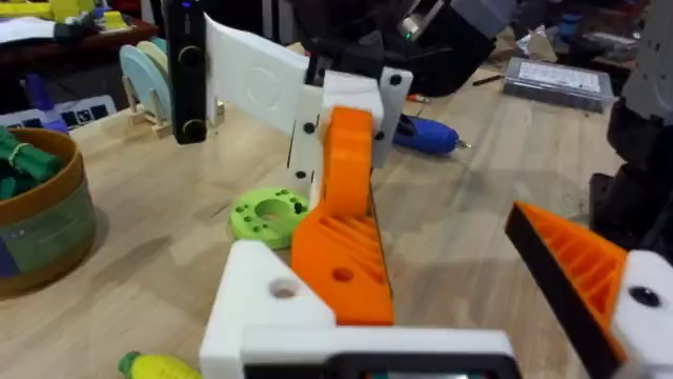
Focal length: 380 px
Out of pixel (45,71) and pixel (548,195), which one is the farther away?
Pixel (45,71).
Estimate the camera's range to pixel (529,112). (Unit: centimetres)
71.6 cm.
Is pixel (585,219) further back in the scene than pixel (279,271)? Answer yes or no.
Yes.
What's the depth to pixel (461,220), in centimetres?
45.2 cm.
What's the depth to pixel (49,117), in centimetres?
48.1 cm.
